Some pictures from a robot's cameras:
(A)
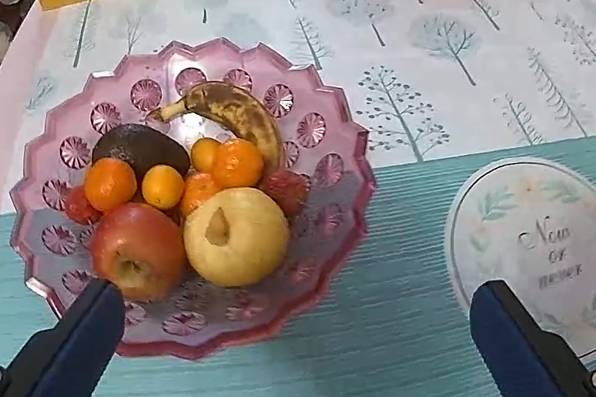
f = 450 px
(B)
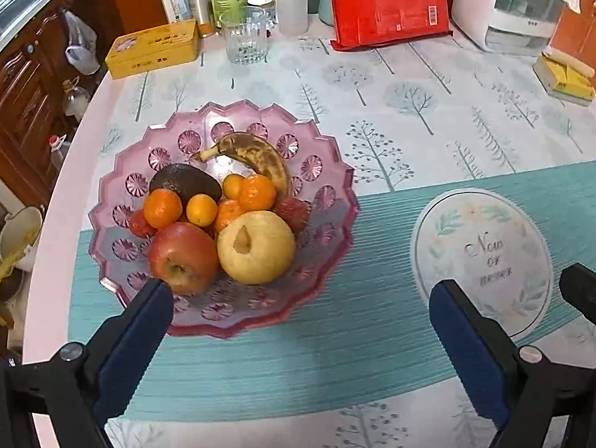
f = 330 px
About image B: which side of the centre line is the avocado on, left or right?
left

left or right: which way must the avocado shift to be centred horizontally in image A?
right

